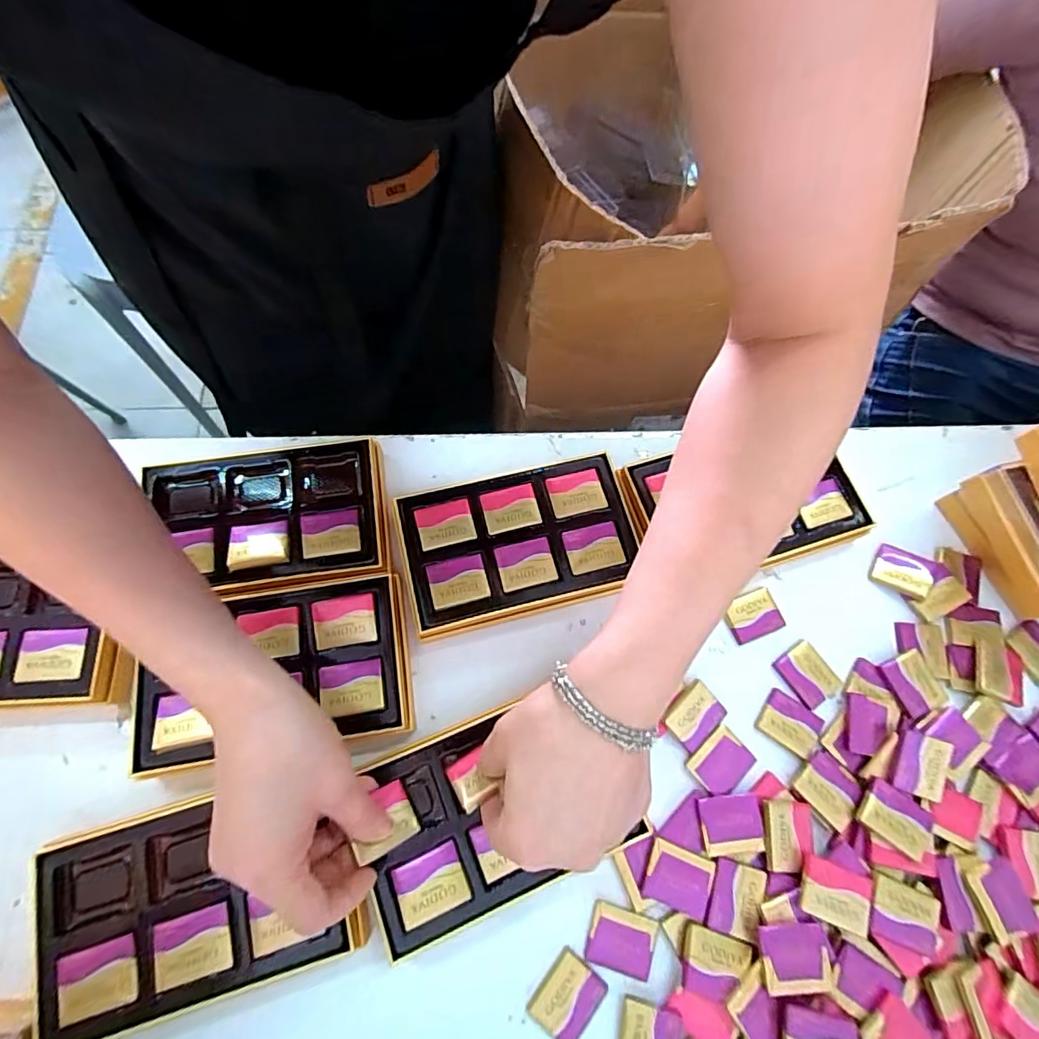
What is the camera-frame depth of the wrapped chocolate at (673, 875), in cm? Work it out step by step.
Edge pixels: (647, 865), (711, 893)
Physical span across the view ≈ 4.3 cm
Span in the image = sqrt((711 - 647)^2 + (893 - 865)^2) = 70 px
Focal length ≈ 530 px
Depth = focal length * physical span / span in the image = 530 * 4.3 / 70 = 32.6 cm
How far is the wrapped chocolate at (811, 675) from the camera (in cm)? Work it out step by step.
Edge pixels: (790, 647), (833, 698)
Physical span across the view ≈ 4.8 cm
Span in the image = sqrt((833 - 790)^2 + (698 - 647)^2) = 67 px
Depth = focal length * physical span / span in the image = 530 * 4.8 / 67 = 38.0 cm
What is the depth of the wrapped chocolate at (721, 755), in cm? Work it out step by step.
Edge pixels: (742, 742), (700, 787)
Physical span across the view ≈ 4.1 cm
Span in the image = sqrt((742 - 700)^2 + (787 - 742)^2) = 62 px
Depth = focal length * physical span / span in the image = 530 * 4.1 / 62 = 35.0 cm
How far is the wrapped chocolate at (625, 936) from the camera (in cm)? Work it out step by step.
Edge pixels: (588, 929), (653, 951)
Physical span across the view ≈ 4.1 cm
Span in the image = sqrt((653 - 588)^2 + (951 - 929)^2) = 69 px
Depth = focal length * physical span / span in the image = 530 * 4.1 / 69 = 31.5 cm
